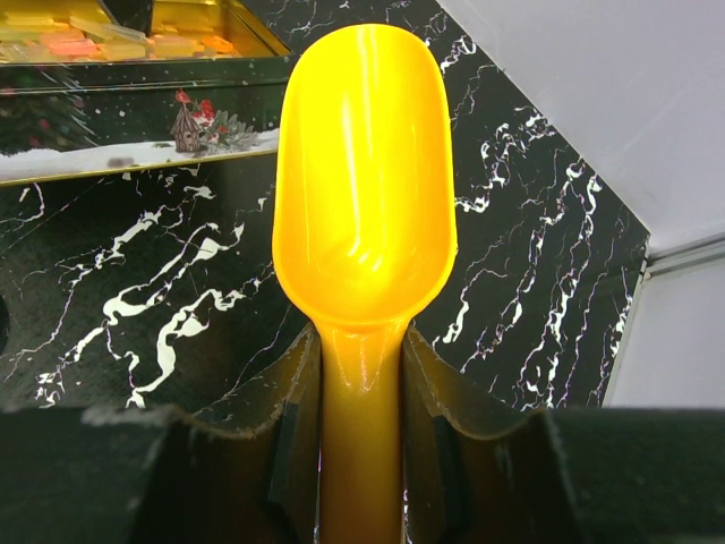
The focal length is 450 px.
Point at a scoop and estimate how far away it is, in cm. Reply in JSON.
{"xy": [364, 238], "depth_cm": 15.7}
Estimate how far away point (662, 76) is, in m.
0.494
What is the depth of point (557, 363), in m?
0.484
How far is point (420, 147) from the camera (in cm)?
16.1
